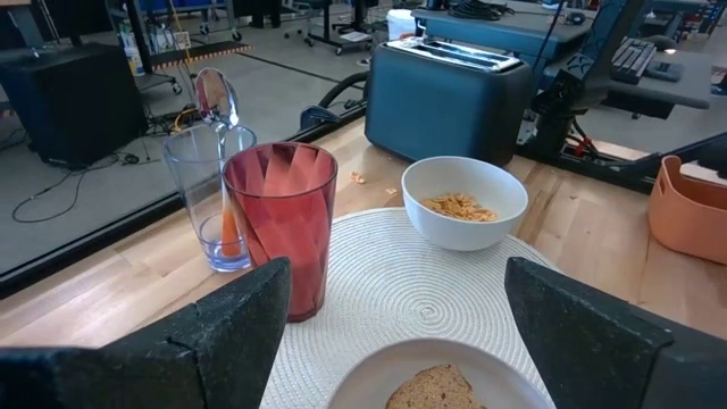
Is the small white bowl at pixel <440, 175> located at the right of the gripper, in this picture? Yes or no?
Yes
From the tips of the fingers, how far is it to the pale plate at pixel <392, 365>? Report lengths in inches. Digits only.
9.4
Ignoring left-right and up-down, how far ahead of the fingers along the gripper's axis is the small white bowl at pixel <440, 175>? Report lengths in inches. Digits only.
15.3
